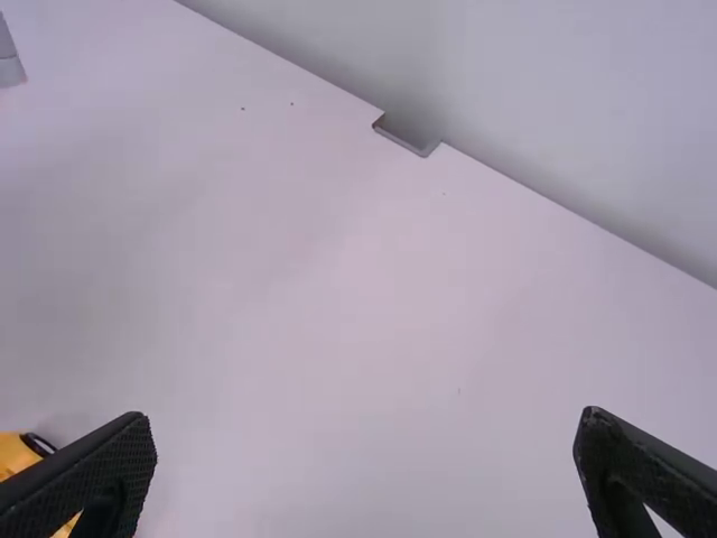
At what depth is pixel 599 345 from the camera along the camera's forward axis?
32.9 cm

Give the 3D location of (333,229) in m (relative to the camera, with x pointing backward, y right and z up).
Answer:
(-0.363, -0.022, 0.037)

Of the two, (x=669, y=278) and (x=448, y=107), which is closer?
(x=669, y=278)

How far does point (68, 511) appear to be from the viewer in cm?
7.0

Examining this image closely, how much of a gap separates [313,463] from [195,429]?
76mm

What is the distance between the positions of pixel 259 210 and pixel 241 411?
0.17 m

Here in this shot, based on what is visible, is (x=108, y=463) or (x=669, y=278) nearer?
(x=108, y=463)

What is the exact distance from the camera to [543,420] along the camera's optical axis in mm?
296

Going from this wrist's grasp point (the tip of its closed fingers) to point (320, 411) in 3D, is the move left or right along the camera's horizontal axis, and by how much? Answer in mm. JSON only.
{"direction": "left", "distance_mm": 26}

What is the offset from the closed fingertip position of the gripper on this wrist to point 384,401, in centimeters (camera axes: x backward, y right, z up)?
(-19.8, 1.6, -5.0)

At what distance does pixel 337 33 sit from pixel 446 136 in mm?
153

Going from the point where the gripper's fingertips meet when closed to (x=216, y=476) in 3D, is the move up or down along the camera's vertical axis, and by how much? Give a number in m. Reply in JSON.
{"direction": "down", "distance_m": 0.086}

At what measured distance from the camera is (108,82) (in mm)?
431

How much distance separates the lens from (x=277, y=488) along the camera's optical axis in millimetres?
260

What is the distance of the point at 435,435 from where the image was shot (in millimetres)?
284

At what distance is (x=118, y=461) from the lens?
0.271 feet

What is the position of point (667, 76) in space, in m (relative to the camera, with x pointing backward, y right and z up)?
(-0.300, 0.212, 0.136)

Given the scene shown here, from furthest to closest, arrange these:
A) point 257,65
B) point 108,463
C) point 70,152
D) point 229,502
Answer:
point 257,65 → point 70,152 → point 229,502 → point 108,463

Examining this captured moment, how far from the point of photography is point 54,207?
34.8 cm

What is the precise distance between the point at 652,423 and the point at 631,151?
20.7 centimetres

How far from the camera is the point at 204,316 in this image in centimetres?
31.2

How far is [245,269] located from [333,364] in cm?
10.0

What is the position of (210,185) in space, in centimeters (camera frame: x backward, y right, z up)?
(-37.5, -12.8, 7.6)

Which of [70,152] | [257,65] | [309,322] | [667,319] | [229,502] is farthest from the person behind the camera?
[257,65]

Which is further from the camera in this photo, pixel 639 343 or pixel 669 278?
pixel 669 278

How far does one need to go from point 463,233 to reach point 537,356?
11.7 centimetres

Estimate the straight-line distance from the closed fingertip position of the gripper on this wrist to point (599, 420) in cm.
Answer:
4.8
